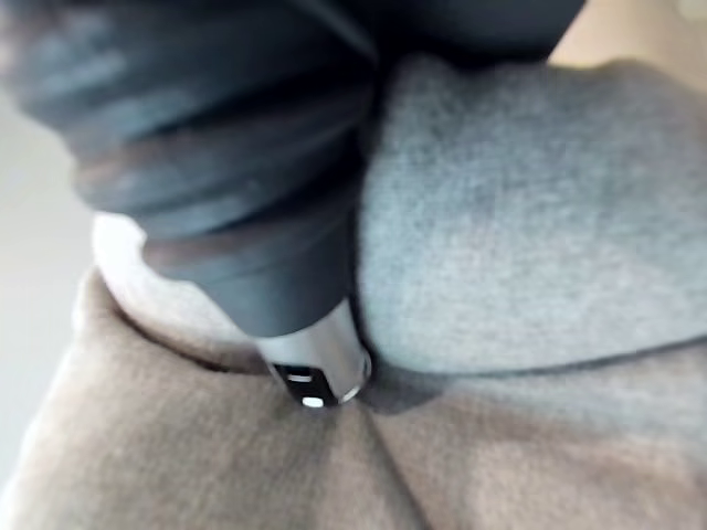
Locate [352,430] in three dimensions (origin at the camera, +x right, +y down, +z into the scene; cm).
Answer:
(0.2, 3.9, 8.6)

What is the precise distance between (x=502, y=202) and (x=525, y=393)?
0.154ft

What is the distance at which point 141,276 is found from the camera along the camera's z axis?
0.281 feet

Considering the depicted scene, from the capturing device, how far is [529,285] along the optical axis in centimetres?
6.5

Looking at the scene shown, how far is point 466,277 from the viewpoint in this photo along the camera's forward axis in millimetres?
67

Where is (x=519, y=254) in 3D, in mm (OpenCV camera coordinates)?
(33, -4, 64)

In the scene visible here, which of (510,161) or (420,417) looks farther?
(420,417)

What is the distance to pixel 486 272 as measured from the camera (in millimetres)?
66

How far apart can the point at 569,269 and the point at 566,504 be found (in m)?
0.048

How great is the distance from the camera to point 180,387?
0.084m

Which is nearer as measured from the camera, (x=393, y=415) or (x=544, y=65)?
(x=544, y=65)

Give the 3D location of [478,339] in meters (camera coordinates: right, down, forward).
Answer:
(0.029, 0.013, 0.073)

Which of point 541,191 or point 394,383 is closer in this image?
point 541,191

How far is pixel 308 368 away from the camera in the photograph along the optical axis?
0.077 meters

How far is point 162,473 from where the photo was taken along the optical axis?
0.233 ft

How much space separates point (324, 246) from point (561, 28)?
0.060m

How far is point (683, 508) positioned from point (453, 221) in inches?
2.98

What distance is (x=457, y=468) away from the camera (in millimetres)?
76

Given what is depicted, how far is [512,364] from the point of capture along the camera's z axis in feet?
0.244

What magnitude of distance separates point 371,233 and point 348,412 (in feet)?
0.162

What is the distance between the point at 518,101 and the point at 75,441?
115 mm
